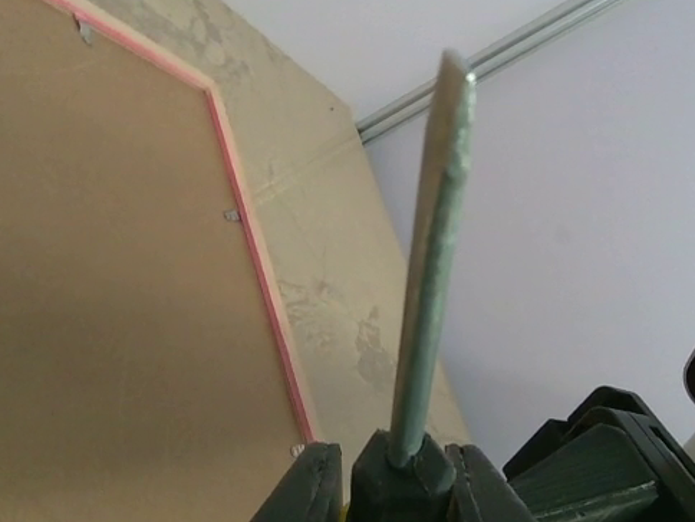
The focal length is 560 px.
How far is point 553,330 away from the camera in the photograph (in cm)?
73.9

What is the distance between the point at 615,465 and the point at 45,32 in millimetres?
371

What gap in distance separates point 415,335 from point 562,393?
2.376 feet

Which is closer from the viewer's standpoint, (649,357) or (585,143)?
(649,357)

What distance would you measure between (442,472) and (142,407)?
24.2 centimetres

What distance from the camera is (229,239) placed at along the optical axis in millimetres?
416

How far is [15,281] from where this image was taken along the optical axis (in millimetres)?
254

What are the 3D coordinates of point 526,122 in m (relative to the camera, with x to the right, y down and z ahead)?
(0.260, -0.200, 0.804)

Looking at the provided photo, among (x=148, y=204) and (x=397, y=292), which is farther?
(x=397, y=292)

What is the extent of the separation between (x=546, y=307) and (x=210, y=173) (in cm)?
50.7

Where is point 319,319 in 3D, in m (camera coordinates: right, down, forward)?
(-0.024, 0.053, 0.501)

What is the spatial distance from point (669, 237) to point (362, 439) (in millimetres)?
488

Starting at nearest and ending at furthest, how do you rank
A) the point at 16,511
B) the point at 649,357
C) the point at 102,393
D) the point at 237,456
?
the point at 16,511
the point at 102,393
the point at 237,456
the point at 649,357

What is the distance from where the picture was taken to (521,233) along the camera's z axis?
78.0 cm

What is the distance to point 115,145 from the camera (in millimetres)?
352

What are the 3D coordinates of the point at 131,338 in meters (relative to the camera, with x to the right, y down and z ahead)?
(-0.111, 0.040, 0.296)

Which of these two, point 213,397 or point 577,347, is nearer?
point 213,397

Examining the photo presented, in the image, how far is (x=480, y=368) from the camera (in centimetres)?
77.5

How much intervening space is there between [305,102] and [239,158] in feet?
0.779

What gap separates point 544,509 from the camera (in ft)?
0.385

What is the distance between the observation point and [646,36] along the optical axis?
29.07 inches

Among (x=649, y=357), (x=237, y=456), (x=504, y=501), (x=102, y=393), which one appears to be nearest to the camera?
(x=504, y=501)

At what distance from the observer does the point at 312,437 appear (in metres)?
0.387
